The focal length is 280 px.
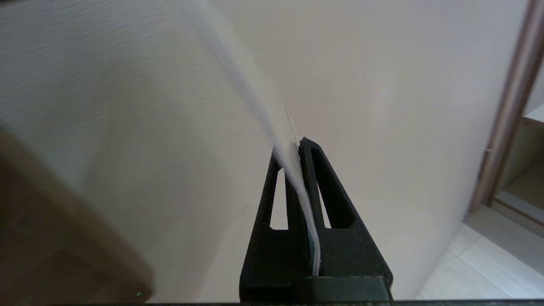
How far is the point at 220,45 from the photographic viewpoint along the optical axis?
6.87 inches

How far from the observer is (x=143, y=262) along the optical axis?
16.9cm

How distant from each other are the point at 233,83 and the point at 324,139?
0.12m

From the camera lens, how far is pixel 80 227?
0.473 ft

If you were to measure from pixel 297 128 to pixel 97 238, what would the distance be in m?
0.16

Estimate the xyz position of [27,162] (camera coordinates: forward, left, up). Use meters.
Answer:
(0.120, 0.106, -0.003)

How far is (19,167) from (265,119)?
0.15 metres

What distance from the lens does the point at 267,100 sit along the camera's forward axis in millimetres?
215

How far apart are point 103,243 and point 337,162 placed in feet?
0.74

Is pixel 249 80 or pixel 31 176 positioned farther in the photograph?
pixel 249 80

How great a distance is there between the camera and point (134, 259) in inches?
6.62

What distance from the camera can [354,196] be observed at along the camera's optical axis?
13.83 inches

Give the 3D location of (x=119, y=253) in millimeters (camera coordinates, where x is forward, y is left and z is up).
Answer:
(161, 89, -57)

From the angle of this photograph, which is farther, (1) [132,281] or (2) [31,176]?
(1) [132,281]

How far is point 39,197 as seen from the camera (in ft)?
0.42

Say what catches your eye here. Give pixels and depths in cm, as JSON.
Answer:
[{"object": "sign", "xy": [255, 97], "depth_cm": 20.5}]

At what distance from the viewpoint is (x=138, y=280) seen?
0.568ft
